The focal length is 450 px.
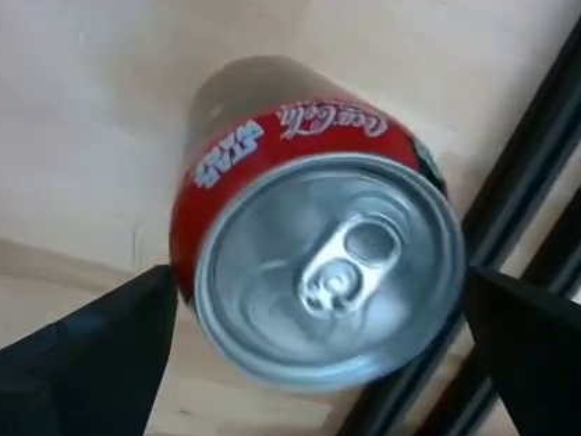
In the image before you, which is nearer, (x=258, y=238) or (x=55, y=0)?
(x=258, y=238)

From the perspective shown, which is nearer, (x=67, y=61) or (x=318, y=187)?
(x=318, y=187)

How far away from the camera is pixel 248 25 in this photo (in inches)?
7.17

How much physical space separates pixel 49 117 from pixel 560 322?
189 mm

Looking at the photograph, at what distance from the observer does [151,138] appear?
19.4 centimetres

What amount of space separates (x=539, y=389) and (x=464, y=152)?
16.2 centimetres

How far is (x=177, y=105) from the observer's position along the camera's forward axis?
0.190 meters

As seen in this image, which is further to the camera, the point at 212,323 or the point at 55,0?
the point at 55,0

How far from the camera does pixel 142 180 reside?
0.658 ft

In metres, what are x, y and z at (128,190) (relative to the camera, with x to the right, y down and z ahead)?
(-0.072, -0.012, 0.202)

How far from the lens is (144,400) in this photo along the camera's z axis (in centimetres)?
8.8

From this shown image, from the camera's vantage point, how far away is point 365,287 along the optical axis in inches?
3.78

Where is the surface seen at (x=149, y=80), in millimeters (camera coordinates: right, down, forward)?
(-57, -56, 184)

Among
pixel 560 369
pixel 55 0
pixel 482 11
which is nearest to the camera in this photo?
pixel 560 369

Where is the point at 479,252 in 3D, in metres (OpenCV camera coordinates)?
(0.096, 0.018, 0.229)

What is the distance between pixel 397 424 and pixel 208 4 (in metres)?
0.246

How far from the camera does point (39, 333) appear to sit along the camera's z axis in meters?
0.071

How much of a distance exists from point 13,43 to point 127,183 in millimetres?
68

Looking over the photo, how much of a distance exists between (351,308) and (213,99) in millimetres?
108

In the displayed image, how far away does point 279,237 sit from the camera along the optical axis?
0.294 ft

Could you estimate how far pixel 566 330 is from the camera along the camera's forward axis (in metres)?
0.074

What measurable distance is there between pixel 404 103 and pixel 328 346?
0.466ft

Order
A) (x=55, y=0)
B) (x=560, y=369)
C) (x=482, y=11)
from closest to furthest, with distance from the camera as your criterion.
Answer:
(x=560, y=369) < (x=55, y=0) < (x=482, y=11)
